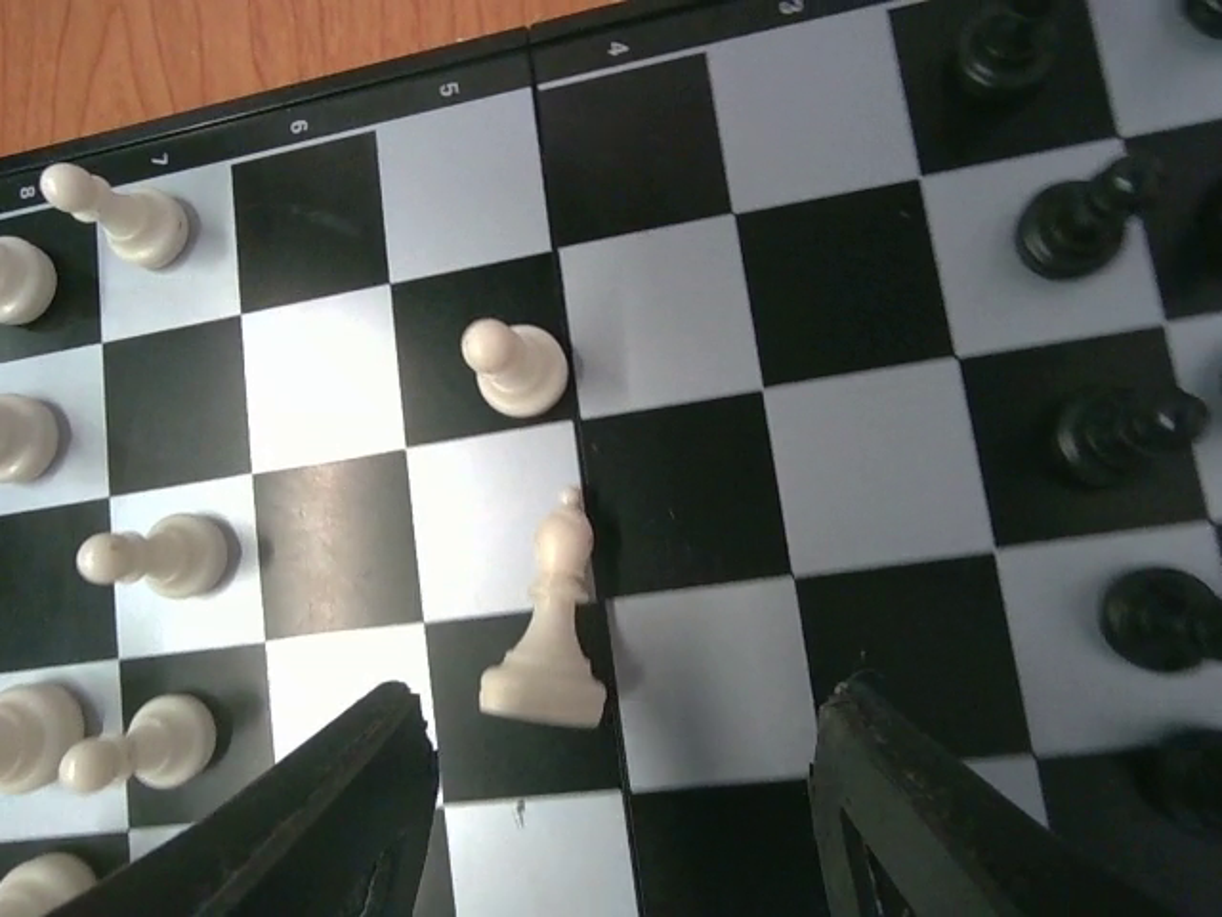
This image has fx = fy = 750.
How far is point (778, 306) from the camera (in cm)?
12.8
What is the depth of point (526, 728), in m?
0.13
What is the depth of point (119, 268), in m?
0.15
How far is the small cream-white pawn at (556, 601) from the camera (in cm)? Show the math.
True size ≈ 3.8 cm
Endpoints: (538, 720), (574, 488)
Size in the image = √((574 − 538)² + (720 − 488)²) = 235 px
Depth = focal length × true size ÷ size in the image = 750 × 3.8 ÷ 235 = 12.1 cm
